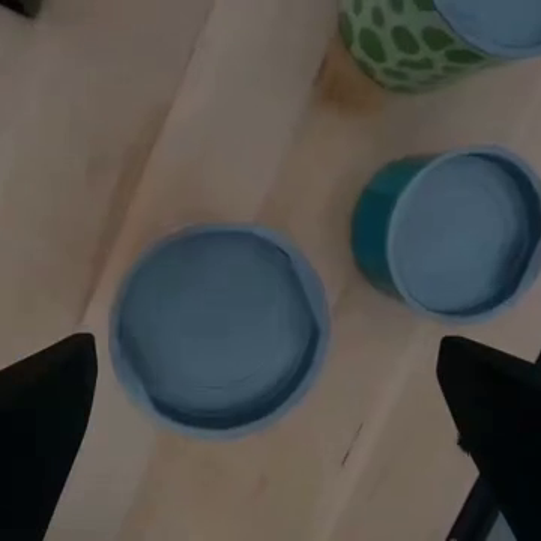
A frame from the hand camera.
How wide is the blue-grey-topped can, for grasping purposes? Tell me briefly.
Just about 64 millimeters.
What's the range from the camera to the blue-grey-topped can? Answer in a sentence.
The depth is 149 millimeters.
